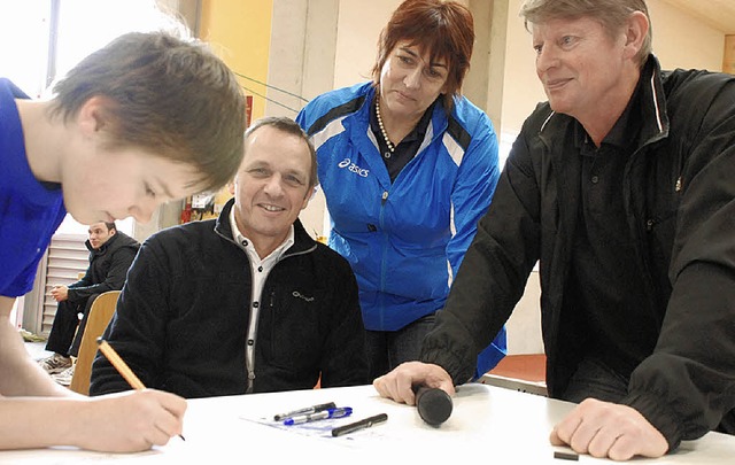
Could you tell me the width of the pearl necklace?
It measures about 0.01 meters.
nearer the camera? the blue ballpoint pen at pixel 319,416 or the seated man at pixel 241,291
The blue ballpoint pen is the nearer one.
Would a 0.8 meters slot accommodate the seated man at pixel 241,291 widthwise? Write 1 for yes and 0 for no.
1
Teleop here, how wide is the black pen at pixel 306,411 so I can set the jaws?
Roughly 0.01 meters.
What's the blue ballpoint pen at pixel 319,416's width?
About 0.01 meters across.
